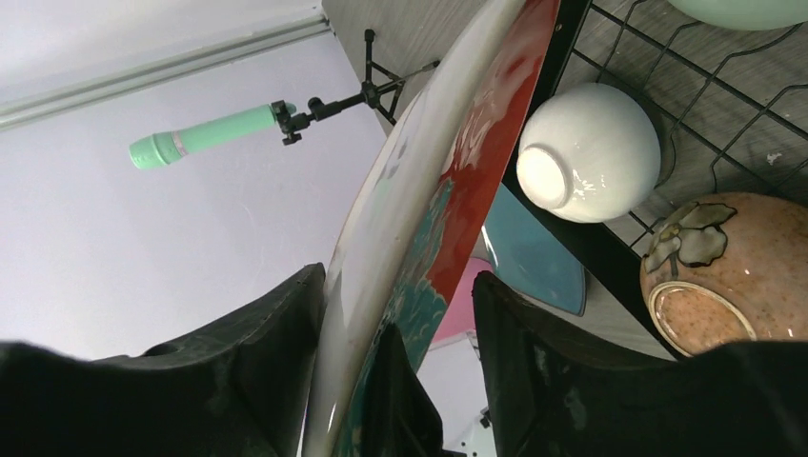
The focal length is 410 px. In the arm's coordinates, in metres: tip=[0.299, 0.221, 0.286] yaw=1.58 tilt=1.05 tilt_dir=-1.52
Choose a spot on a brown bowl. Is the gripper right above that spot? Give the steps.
Brown bowl: pixel (725, 261)
Going straight down, the gripper lands at: (793, 82)
Offset right in the image ~ 0.048 m (as if seen from straight overhead; perspective puts the point's pixel left of the landing spot)
Offset up in the image ~ -0.074 m
Image right, in the arm's axes = (cos(yaw), sin(yaw)) = (cos(1.58), sin(1.58)) = (-0.009, 1.000)
Image up, in the arm's axes = (-sin(yaw), cos(yaw)) = (-1.000, -0.009)
Move = offset right * image right + offset up * image up = 0.048 * (-0.009, 1.000) + (-0.074) * (-1.000, -0.009) = (0.074, 0.049) m
New position = tip + move = (0.299, 0.221) + (0.074, 0.049) = (0.373, 0.270) m
Distance to move = sqrt(0.074**2 + 0.049**2) = 0.089 m
Lined up (within 0.02 m)? 0.089 >= 0.02, so no
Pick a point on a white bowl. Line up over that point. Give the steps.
White bowl: pixel (587, 164)
Going straight down, the gripper lands at: (793, 82)
Offset right in the image ~ -0.056 m
Offset up in the image ~ -0.079 m
Image right, in the arm's axes = (cos(yaw), sin(yaw)) = (cos(1.58), sin(1.58)) = (-0.009, 1.000)
Image up, in the arm's axes = (-sin(yaw), cos(yaw)) = (-1.000, -0.009)
Move = offset right * image right + offset up * image up = -0.056 * (-0.009, 1.000) + (-0.079) * (-1.000, -0.009) = (0.080, -0.055) m
New position = tip + move = (0.299, 0.221) + (0.080, -0.055) = (0.379, 0.166) m
Distance to move = sqrt(0.080**2 + (-0.055)**2) = 0.097 m
Lined up already (within 0.02 m)? 0.097 >= 0.02, so no
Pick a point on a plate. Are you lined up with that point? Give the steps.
Plate: pixel (536, 267)
Going straight down, the gripper lands at: (793, 82)
Offset right in the image ~ -0.093 m
Offset up in the image ~ -0.322 m
Image right, in the arm's axes = (cos(yaw), sin(yaw)) = (cos(1.58), sin(1.58)) = (-0.009, 1.000)
Image up, in the arm's axes = (-sin(yaw), cos(yaw)) = (-1.000, -0.009)
Move = offset right * image right + offset up * image up = -0.093 * (-0.009, 1.000) + (-0.322) * (-1.000, -0.009) = (0.323, -0.090) m
New position = tip + move = (0.299, 0.221) + (0.323, -0.090) = (0.622, 0.131) m
Distance to move = sqrt(0.323**2 + (-0.090)**2) = 0.335 m
Lined up (within 0.02 m)? 0.335 >= 0.02, so no
